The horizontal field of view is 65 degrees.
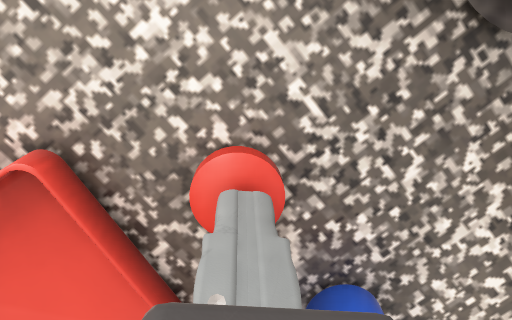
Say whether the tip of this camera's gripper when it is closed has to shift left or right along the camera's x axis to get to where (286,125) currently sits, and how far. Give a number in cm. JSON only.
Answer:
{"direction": "right", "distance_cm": 1.9}

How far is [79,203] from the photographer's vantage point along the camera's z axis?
175 millimetres

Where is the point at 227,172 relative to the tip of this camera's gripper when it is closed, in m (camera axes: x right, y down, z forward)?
(-0.008, -0.015, 0.010)

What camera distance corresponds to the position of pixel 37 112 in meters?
0.179

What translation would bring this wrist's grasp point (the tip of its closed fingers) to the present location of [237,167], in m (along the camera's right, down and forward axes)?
(-0.003, -0.017, 0.010)

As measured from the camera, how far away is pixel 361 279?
21.3cm

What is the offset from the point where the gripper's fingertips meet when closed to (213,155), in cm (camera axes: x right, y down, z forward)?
(-1.4, -2.2, 1.5)

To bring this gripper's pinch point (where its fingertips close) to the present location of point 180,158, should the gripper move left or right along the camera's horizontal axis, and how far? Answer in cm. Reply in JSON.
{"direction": "left", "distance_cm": 3.0}

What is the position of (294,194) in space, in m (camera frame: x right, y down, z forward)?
(0.019, 0.017, 0.196)

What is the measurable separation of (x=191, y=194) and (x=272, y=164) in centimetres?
3.9

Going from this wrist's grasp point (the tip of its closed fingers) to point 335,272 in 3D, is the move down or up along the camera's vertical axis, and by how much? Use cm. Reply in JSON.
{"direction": "down", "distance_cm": 3.9}

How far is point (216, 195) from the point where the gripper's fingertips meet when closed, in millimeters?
18

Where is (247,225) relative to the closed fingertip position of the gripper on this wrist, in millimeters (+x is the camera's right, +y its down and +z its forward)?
(2, 2, -31)

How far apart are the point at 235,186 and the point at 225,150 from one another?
1.7cm

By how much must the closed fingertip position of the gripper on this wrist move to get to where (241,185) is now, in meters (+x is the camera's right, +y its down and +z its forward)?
(-0.001, -0.009, 0.011)

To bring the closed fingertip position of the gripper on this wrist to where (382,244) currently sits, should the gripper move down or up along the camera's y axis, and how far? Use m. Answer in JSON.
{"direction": "down", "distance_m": 0.023}

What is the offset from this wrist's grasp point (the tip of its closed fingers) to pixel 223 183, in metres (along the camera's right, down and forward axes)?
(-0.009, -0.010, 0.011)

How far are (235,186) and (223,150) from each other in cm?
1.8

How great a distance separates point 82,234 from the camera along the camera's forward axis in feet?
0.644

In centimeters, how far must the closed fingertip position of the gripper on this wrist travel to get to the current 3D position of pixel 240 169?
1.9
